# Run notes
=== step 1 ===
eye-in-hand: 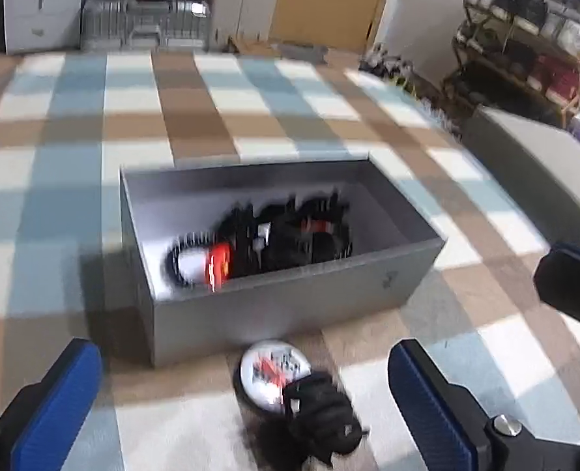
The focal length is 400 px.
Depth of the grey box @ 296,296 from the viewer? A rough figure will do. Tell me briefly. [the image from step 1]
It's about 0.20 metres away.

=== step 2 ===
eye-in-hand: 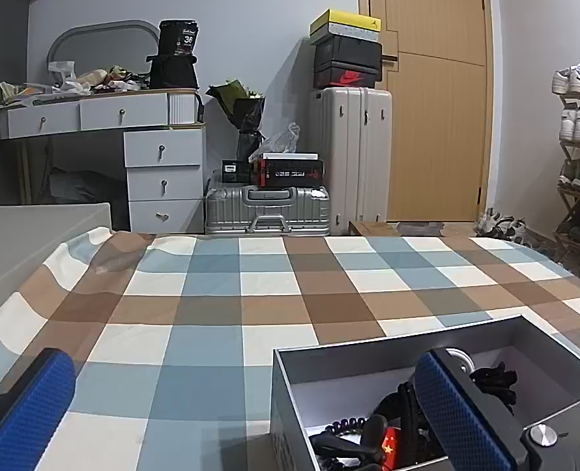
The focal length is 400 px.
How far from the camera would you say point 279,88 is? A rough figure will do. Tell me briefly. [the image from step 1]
0.51 metres from the camera.

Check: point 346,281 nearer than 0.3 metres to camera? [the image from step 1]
yes

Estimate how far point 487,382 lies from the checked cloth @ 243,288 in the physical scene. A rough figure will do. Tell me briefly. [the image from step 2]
About 0.28 metres, straight-line.

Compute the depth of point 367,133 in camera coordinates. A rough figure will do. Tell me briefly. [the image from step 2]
About 1.66 metres.

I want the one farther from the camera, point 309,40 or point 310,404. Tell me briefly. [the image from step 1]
That would be point 309,40.

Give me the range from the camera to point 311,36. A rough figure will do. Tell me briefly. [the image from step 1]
Maybe 2.23 metres.

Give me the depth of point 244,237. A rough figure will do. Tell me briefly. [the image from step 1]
Maybe 0.25 metres.

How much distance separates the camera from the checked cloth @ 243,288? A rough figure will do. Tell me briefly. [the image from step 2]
Its depth is about 0.43 metres.

